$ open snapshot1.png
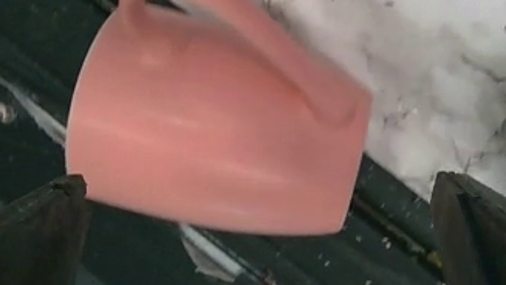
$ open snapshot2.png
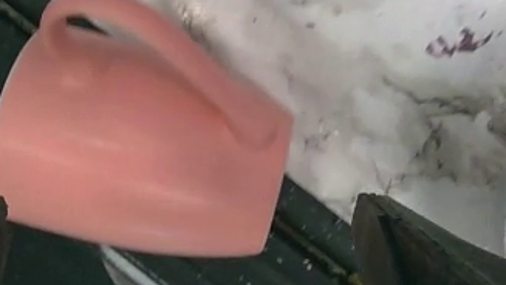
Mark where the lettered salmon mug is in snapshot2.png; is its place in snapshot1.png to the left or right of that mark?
right
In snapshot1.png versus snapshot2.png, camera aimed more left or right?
left
